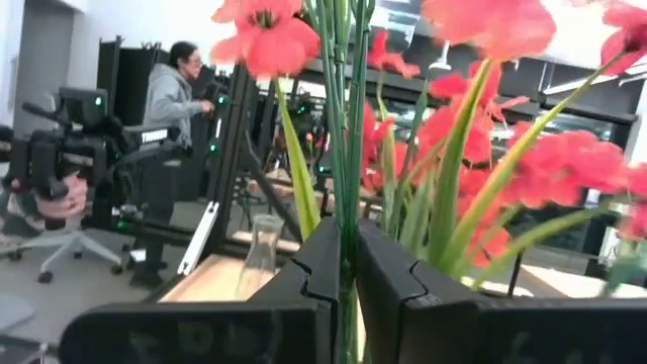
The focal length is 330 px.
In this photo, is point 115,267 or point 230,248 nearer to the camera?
point 230,248

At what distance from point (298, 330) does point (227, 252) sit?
0.669m

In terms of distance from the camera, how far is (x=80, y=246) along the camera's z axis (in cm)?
213.1

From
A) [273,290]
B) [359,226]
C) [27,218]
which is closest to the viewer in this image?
[273,290]

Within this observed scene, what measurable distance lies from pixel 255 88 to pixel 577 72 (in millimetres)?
4331

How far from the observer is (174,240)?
2.172 feet

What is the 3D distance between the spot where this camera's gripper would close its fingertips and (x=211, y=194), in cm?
58.4

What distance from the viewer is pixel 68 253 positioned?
2087 mm

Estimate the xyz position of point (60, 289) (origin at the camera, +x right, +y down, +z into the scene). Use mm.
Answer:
(-1377, 585, 1721)

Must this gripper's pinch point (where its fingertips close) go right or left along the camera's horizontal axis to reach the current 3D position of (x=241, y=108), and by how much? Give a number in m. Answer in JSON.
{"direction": "left", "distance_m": 0.163}

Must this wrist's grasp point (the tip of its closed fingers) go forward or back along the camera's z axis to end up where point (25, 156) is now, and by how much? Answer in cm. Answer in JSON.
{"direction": "forward", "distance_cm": 37.5}

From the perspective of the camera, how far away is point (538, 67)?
151.78 inches

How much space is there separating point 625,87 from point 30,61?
636.7cm

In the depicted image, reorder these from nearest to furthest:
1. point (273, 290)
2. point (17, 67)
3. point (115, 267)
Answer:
1. point (273, 290)
2. point (115, 267)
3. point (17, 67)

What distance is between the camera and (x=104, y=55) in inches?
120.25

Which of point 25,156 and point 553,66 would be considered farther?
point 553,66

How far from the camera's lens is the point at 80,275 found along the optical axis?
6.198 ft

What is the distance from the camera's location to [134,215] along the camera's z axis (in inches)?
27.29

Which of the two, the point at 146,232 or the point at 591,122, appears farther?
the point at 591,122

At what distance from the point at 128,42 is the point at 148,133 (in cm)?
318.3

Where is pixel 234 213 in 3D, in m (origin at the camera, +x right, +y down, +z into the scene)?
(-0.178, 0.071, 0.674)

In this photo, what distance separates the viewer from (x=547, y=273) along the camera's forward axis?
0.464 metres

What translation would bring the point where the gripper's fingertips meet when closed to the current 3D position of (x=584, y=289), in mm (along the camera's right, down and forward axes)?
(333, 126, 315)

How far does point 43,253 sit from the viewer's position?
206.5 centimetres

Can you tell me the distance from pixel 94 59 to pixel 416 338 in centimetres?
415.0

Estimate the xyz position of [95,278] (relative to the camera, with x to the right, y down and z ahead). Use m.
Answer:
(-1.308, 0.578, 1.893)

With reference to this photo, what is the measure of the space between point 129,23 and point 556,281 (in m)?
3.940
